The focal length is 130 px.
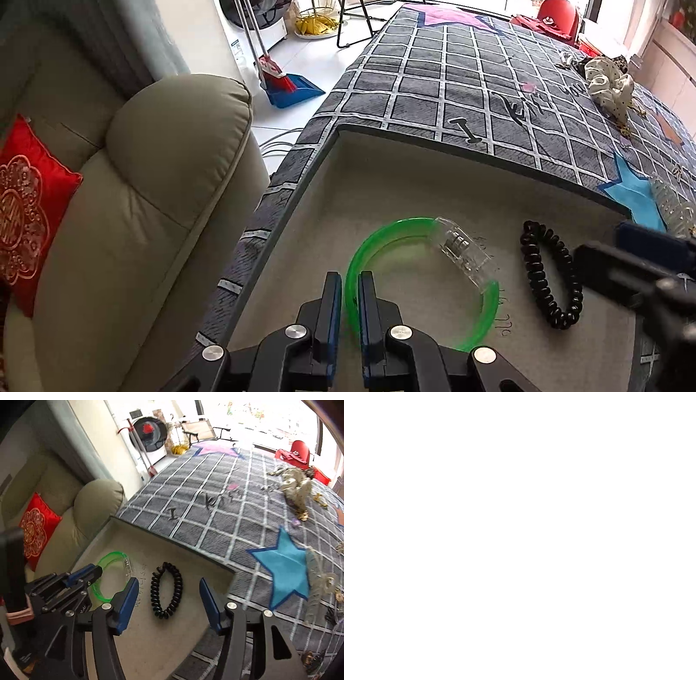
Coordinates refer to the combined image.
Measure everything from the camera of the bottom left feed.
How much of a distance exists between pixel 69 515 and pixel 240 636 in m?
0.82

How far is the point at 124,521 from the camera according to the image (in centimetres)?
19.0

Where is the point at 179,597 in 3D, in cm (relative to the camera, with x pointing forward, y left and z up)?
(14.1, -1.3, -5.6)

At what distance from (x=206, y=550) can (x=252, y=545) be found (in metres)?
0.07

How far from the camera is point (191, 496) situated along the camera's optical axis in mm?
228

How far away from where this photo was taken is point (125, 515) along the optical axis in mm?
251

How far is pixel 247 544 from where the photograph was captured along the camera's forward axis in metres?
0.16

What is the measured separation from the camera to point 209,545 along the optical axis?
0.17 meters

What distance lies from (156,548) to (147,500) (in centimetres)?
13.1

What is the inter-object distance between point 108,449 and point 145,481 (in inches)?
21.46

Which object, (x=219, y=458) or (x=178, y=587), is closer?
(x=178, y=587)

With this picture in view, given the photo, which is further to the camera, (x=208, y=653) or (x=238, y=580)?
(x=238, y=580)

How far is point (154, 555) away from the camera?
0.17 m

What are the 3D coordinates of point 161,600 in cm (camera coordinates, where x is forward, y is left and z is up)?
(14.6, 0.8, -6.2)

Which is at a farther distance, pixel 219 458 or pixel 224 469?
pixel 219 458

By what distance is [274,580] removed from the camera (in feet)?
0.40

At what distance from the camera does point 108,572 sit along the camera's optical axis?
0.19m
